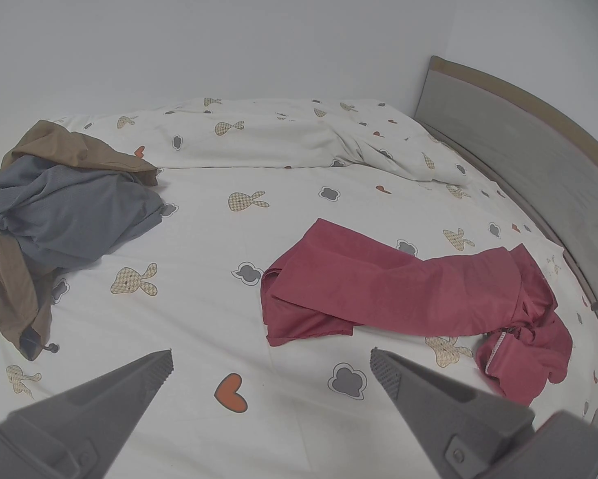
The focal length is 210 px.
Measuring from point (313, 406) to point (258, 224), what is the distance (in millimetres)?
289

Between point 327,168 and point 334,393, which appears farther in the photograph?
point 327,168

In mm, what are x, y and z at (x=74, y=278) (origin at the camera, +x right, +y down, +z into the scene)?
(-372, 62, 231)

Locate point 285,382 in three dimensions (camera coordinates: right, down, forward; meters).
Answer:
(-0.011, 0.156, 0.204)

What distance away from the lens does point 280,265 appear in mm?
279

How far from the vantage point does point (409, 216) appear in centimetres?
44.3

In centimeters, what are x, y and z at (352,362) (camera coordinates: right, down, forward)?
(6.7, 14.4, 22.8)

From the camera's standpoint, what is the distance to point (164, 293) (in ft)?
0.826

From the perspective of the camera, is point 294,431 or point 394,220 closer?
point 294,431

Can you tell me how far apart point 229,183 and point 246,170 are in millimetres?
68

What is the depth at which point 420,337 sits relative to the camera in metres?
0.259

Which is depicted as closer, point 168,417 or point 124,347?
point 168,417

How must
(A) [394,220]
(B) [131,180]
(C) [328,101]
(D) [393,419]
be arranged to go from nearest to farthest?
(D) [393,419] < (B) [131,180] < (A) [394,220] < (C) [328,101]

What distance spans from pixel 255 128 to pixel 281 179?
0.170 metres

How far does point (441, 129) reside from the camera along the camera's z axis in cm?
98.8

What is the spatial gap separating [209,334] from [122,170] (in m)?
0.334

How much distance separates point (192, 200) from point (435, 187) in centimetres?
64.4

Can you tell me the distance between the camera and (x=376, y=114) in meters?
0.841

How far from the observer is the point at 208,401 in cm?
17.5

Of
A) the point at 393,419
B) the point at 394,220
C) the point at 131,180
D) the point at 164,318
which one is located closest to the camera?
the point at 393,419

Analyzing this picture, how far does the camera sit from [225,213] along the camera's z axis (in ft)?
1.256

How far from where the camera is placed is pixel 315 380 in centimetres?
20.9
